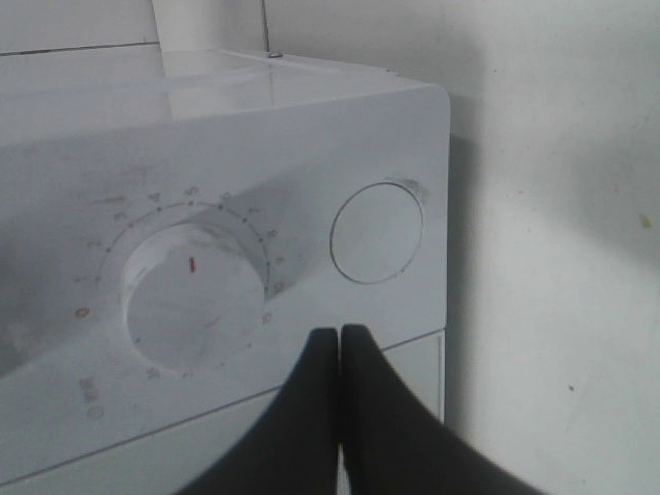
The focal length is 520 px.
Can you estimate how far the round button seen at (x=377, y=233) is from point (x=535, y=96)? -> 64 mm
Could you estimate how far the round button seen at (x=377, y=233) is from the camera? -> 172 mm
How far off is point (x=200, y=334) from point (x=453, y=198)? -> 113 mm
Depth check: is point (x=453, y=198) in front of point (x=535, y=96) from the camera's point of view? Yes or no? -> no
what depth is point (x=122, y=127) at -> 131 mm
